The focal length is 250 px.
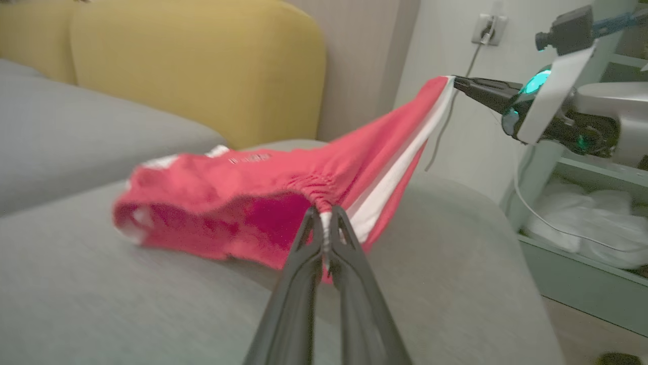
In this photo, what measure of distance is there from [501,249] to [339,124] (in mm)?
678

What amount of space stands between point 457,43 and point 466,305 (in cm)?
95.8

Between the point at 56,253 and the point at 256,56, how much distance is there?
0.561 metres

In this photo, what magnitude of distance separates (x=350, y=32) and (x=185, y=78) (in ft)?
1.660

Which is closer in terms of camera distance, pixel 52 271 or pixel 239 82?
pixel 52 271

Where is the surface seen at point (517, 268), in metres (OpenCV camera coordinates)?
(0.206, 0.080, 0.258)

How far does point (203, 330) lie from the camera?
0.418ft

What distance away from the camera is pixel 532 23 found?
73.6 centimetres

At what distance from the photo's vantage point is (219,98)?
65.0cm

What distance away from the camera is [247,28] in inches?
22.22

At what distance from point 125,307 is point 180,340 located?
4.0 cm

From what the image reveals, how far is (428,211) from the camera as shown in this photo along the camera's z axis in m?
0.322

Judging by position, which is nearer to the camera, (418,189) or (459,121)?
(418,189)

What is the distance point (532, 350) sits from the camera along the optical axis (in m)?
0.172

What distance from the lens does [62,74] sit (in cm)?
103.1

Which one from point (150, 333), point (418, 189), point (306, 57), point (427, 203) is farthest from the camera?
point (306, 57)

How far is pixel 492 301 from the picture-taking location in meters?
0.204

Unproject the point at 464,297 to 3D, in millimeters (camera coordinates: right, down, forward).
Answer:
(114, 84, 199)

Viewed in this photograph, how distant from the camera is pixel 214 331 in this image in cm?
12.8

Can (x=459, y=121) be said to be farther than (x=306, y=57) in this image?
Yes

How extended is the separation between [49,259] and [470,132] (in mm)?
1074

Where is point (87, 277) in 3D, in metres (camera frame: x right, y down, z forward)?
(-0.139, 0.049, 0.139)

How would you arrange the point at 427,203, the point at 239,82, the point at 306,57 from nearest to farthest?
the point at 427,203 < the point at 239,82 < the point at 306,57
